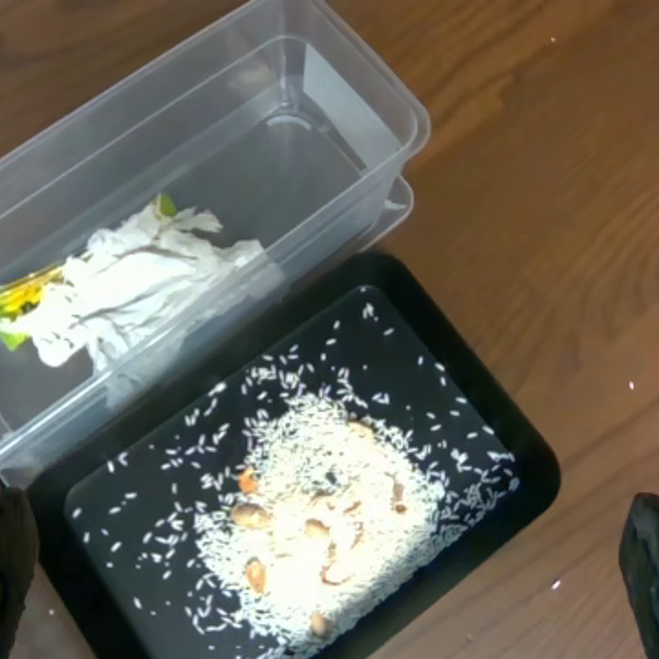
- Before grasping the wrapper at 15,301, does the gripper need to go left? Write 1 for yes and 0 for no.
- 1
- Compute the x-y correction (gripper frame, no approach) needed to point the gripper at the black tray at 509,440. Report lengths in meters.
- Go 0.121 m to the right and 0.155 m down.
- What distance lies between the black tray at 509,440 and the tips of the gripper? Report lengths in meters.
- It's 0.317 m.
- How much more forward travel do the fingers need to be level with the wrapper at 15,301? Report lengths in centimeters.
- 27.0 cm.
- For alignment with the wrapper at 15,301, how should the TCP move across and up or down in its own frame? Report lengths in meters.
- Aligning the claw with the wrapper at 15,301 in the tool frame takes 0.192 m to the left and 0.067 m down.
